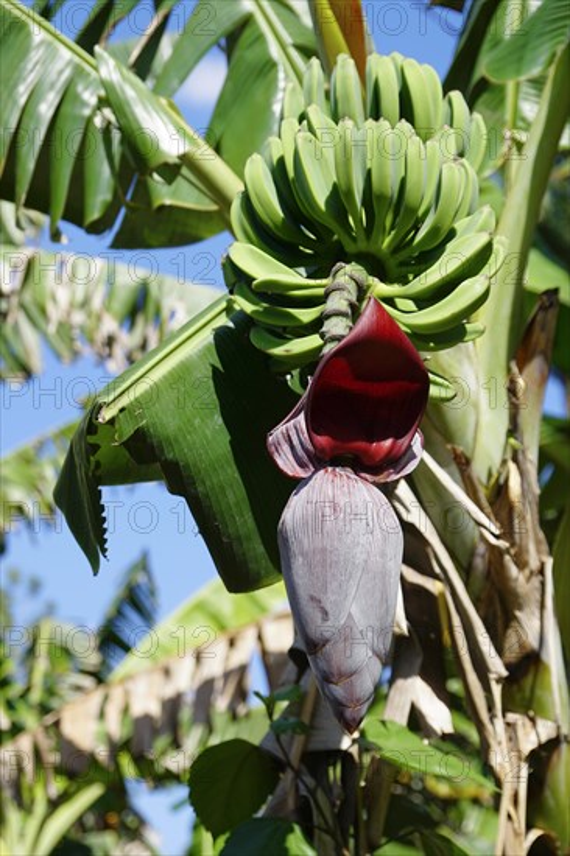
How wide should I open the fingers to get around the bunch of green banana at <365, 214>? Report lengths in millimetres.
about 281 mm
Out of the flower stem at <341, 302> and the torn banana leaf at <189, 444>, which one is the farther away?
the torn banana leaf
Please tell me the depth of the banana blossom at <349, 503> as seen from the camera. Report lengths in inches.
about 55.3 in
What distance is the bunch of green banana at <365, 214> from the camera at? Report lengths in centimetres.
about 176.2 cm
